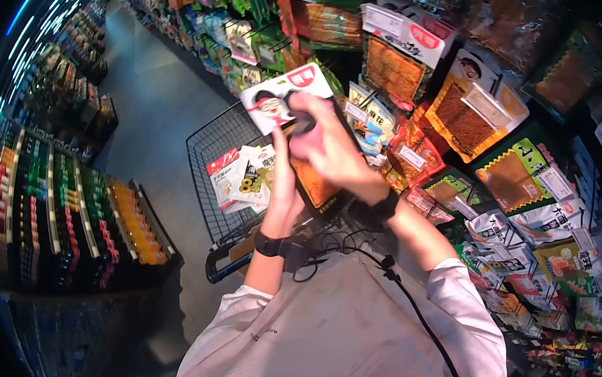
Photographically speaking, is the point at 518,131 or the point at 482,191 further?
the point at 482,191

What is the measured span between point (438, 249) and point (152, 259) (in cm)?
174.2

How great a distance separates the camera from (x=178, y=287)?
5.168ft

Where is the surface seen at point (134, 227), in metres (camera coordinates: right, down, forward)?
(-1.327, 0.307, 1.413)

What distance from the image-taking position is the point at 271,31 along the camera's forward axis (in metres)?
0.741

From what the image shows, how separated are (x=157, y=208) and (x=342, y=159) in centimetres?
210.6

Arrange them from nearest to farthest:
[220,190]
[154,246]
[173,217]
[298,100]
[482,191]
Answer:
[298,100], [482,191], [220,190], [154,246], [173,217]

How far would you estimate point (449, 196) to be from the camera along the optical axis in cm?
66.2

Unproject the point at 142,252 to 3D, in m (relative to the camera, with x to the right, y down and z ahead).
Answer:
(-1.153, 0.460, 1.292)

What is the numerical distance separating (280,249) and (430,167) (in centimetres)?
49.3

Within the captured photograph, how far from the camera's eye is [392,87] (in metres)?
0.464

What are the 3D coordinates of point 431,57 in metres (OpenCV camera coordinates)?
(0.226, -0.233, 0.302)

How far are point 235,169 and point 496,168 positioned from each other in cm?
93.2

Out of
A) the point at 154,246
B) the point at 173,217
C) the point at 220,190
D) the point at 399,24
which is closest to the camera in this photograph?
the point at 399,24

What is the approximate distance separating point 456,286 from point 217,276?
605 mm

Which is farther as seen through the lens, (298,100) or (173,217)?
(173,217)

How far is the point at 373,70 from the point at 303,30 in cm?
31.5

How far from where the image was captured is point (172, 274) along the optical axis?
157.7 centimetres

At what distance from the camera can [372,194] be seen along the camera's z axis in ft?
1.131

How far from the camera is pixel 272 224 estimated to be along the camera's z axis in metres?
0.355

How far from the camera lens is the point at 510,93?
23.6cm

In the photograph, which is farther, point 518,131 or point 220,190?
point 220,190

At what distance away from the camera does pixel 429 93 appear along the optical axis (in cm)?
49.2
